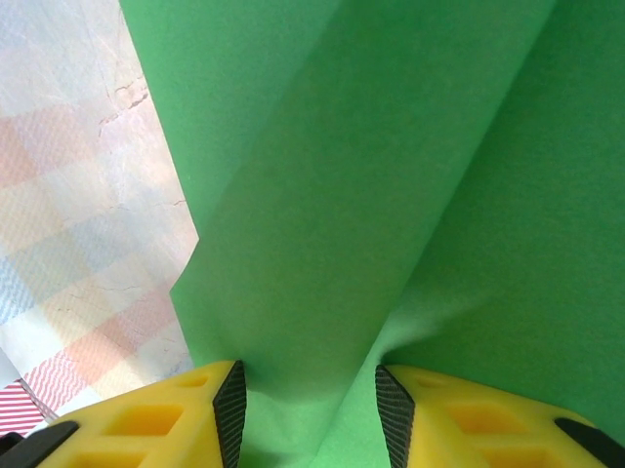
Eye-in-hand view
<question>In this photo, does pixel 206,89 lie less than 10 cm from the point the shot was taken from? Return a boolean.</question>
<answer>True</answer>
<question>Is pixel 282,409 farther from the camera than pixel 532,275? Return a boolean.</question>
<answer>True</answer>
<question>I need to know if pixel 145,151 is closer than 20 cm to the camera. Return a boolean.</question>
<answer>True</answer>
<question>Estimate depth: pixel 388,200.</question>
<answer>Close to 6.2 cm.</answer>
<question>Say how far pixel 231,448 is from pixel 206,89.</question>
<answer>Looks like 7.4 cm.</answer>
<question>depth of pixel 334,214</question>
<answer>Maybe 6.6 cm.</answer>
